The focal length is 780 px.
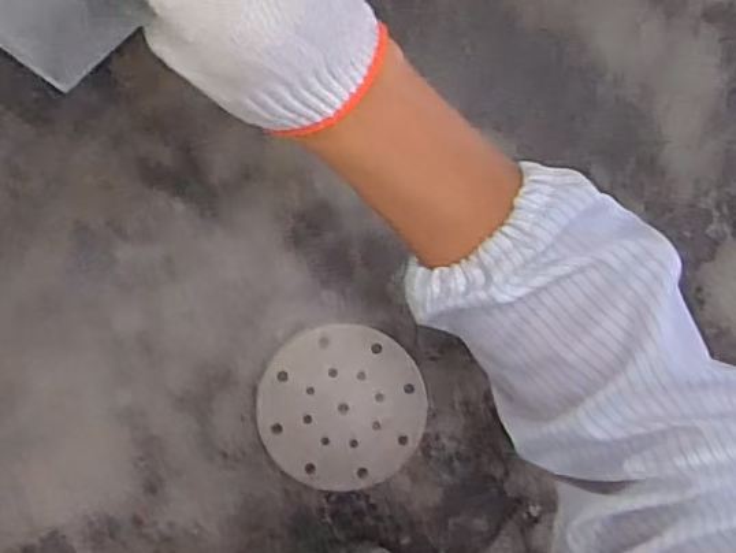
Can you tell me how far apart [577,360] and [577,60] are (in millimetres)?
408

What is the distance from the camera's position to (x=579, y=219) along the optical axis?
0.34m

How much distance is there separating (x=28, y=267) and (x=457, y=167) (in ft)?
1.48

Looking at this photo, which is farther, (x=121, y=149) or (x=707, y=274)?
(x=707, y=274)

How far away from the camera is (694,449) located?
1.101 ft

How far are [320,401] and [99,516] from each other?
0.21 m

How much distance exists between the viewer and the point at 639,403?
1.125 feet

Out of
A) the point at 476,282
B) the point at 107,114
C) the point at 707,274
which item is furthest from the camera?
the point at 707,274

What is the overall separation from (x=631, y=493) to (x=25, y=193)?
0.52m

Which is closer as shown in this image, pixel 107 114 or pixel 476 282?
pixel 476 282

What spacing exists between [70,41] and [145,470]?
0.48 m

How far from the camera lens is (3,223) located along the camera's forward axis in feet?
2.11

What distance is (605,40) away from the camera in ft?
2.21

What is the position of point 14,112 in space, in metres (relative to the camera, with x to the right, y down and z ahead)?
(-0.285, -0.132, 0.627)

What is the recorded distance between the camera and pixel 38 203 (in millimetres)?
638

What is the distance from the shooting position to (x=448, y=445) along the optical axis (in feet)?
2.25

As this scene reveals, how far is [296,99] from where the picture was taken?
303 mm

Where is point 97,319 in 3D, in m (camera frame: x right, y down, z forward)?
(-0.225, 0.036, 0.648)

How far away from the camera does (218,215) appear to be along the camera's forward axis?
0.66 metres

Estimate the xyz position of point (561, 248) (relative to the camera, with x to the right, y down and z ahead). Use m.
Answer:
(0.083, -0.012, 0.332)

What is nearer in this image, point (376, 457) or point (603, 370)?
point (603, 370)

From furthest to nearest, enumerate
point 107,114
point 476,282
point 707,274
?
1. point 707,274
2. point 107,114
3. point 476,282

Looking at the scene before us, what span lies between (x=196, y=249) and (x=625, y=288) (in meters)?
0.41
